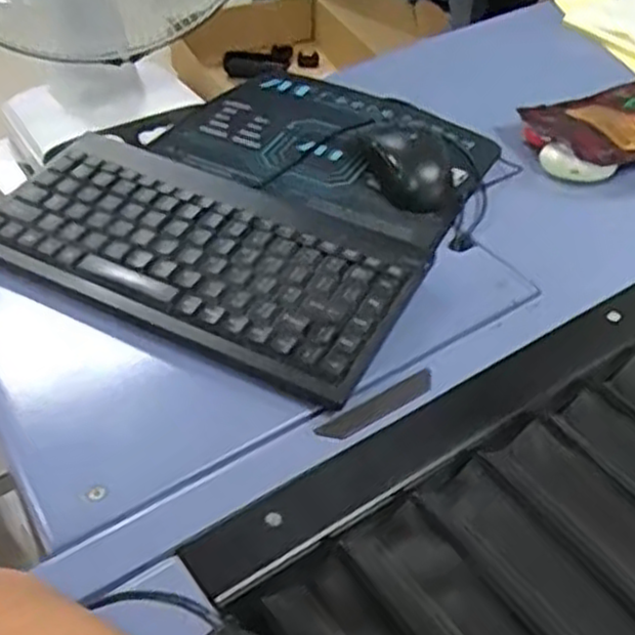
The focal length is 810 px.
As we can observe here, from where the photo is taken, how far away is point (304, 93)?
29.34 inches

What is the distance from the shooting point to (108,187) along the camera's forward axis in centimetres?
58.1

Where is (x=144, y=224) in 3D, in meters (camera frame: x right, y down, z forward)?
(-0.119, -0.064, 0.556)

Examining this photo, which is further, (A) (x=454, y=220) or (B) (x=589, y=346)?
(A) (x=454, y=220)

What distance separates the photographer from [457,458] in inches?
18.27

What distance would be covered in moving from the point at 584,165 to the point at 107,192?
40.1cm

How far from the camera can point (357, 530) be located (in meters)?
0.427

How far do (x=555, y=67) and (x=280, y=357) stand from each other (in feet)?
1.710

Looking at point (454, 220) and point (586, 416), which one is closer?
point (586, 416)

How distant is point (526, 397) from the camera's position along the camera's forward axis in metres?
0.502

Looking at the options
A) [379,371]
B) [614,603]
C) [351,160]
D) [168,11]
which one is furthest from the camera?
[168,11]

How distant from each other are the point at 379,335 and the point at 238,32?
0.962m

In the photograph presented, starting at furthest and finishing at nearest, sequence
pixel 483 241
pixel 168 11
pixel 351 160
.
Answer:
pixel 168 11 > pixel 351 160 > pixel 483 241

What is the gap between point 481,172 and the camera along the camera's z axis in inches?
26.19

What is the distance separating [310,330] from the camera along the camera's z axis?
1.622ft

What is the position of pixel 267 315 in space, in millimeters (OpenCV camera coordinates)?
(-31, -1, 504)

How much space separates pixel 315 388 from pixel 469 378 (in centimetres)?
10.1

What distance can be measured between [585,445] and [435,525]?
118mm

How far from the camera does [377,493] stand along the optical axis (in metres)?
0.441

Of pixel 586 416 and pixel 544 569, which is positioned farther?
pixel 586 416

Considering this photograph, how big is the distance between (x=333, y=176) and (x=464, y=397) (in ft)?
0.809

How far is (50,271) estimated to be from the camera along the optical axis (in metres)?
0.521

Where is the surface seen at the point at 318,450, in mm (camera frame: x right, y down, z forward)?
(0, 75, 456)
